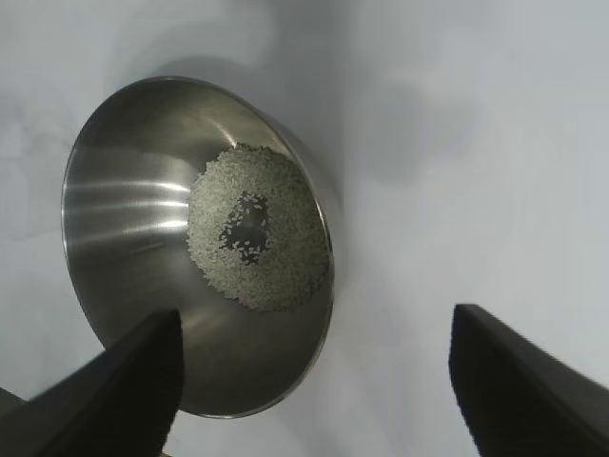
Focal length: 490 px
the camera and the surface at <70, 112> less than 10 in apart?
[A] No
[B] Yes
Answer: [A]
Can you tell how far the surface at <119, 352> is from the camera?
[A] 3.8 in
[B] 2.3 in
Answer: [A]
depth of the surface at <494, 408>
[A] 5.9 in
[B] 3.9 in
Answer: [B]
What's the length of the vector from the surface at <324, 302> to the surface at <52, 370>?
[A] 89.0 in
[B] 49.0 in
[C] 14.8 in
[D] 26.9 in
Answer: [C]
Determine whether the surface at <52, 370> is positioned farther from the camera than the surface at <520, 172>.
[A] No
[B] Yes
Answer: [B]
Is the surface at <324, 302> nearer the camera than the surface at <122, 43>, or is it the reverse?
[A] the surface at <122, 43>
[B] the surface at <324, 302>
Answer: [B]
